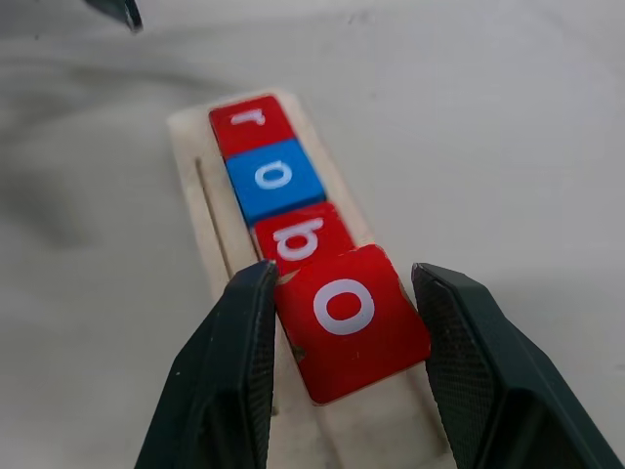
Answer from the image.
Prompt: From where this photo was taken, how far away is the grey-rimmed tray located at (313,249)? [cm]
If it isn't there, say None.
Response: None

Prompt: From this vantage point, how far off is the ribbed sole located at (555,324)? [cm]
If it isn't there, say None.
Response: None

